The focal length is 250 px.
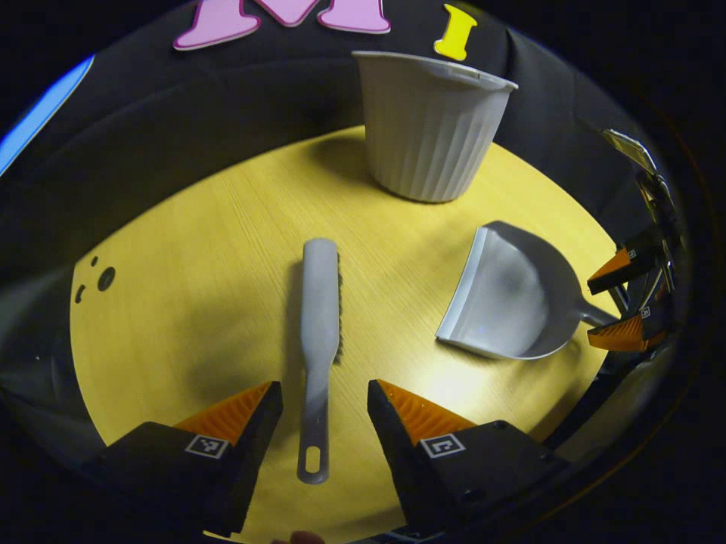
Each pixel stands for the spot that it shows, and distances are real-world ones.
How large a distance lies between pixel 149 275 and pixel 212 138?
28.3 centimetres

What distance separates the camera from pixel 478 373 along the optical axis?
0.235 meters

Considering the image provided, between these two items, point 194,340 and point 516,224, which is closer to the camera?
point 194,340

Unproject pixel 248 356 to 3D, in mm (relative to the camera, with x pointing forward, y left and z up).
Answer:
(225, 120, -104)

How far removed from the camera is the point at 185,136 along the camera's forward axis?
0.253m

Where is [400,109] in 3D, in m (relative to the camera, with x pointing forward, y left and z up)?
(0.223, -0.055, 0.217)

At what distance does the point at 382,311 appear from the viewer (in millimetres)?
269

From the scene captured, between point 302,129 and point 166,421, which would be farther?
point 302,129

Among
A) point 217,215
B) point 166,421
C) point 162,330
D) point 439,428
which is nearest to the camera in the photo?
point 439,428

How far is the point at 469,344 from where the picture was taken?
0.778 ft

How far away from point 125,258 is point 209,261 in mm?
198

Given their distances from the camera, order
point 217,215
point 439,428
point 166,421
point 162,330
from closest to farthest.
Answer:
point 439,428
point 166,421
point 162,330
point 217,215

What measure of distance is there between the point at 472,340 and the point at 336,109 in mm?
529

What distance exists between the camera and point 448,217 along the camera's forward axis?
0.364m

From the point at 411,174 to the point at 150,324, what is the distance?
17.19 inches

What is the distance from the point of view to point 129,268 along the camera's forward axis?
25.7 cm

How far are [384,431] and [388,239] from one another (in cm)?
27.0

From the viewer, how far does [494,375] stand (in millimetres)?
234

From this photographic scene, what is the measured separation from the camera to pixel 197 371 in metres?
0.204

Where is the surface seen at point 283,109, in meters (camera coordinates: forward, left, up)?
(0.331, 0.129, 0.340)

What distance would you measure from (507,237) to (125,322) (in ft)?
1.970

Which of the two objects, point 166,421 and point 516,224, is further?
point 516,224

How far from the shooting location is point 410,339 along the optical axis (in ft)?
0.829
